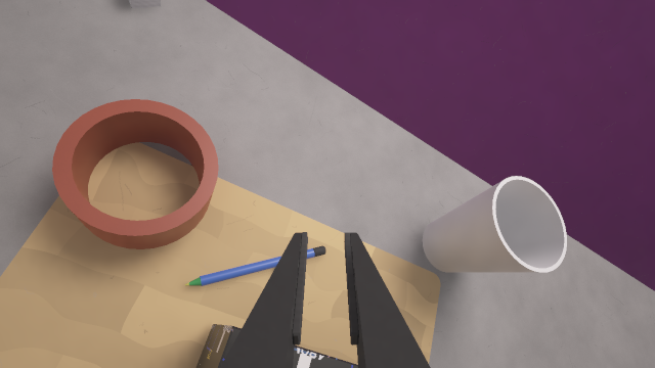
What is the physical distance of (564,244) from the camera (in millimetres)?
280

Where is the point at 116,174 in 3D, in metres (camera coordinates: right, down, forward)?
(-0.158, -0.007, 0.268)

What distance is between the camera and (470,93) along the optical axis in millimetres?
697

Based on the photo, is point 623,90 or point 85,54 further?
point 623,90

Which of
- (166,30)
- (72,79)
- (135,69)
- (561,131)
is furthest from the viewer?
(561,131)

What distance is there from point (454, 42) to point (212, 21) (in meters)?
0.44

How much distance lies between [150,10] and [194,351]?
0.958ft

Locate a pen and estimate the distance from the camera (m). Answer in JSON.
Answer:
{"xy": [248, 269], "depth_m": 0.274}

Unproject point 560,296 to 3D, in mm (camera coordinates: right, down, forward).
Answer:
(260, 126, 399)

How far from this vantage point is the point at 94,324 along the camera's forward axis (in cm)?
23.3

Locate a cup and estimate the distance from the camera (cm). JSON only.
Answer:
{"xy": [482, 239], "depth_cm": 27.3}

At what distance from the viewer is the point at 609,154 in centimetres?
69.1

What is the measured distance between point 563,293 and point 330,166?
304mm

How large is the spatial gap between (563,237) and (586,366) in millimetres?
201

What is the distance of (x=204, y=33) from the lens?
338 millimetres

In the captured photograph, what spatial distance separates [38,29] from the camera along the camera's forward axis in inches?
11.10

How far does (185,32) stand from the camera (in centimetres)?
33.1

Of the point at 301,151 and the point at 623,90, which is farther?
the point at 623,90

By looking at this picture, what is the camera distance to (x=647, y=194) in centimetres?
73.6
